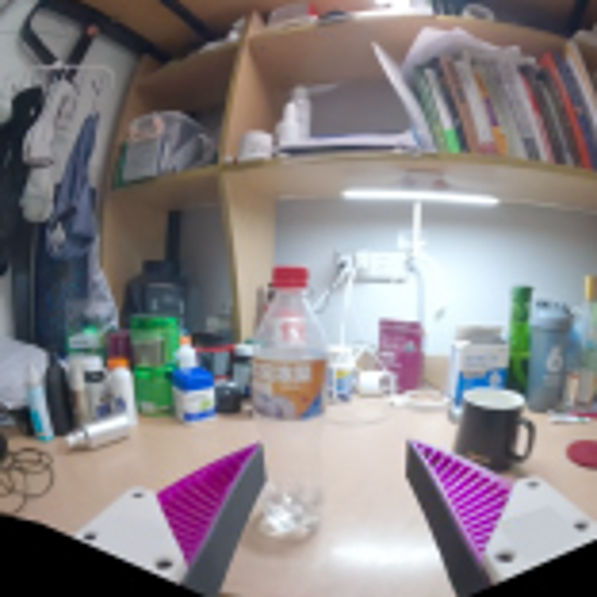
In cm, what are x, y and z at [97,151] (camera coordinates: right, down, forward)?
(-57.3, -41.2, 73.3)

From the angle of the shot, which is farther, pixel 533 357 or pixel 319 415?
pixel 533 357

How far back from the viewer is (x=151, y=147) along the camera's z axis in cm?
66.6

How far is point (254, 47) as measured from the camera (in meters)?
0.63

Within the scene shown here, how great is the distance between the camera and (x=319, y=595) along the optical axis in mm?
178

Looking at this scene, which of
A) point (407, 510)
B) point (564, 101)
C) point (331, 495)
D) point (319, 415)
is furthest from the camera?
point (564, 101)

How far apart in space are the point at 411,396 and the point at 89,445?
2.061 feet

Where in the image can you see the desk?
(331, 503)

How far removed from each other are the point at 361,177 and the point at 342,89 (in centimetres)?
44.9

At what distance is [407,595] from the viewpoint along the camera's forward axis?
6.60 inches

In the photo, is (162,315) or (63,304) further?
(162,315)

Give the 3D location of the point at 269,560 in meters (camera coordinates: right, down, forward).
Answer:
(-0.033, 0.224, 0.222)

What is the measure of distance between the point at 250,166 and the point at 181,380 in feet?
1.35

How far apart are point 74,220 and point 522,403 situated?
843mm

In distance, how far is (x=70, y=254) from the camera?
571 millimetres

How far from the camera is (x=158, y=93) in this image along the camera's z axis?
0.81 m

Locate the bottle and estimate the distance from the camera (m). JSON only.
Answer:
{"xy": [285, 357], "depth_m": 0.250}

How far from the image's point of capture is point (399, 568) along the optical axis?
0.20 metres

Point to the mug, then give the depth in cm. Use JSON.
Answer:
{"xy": [491, 430], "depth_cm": 34.7}

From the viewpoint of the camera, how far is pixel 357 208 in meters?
0.91
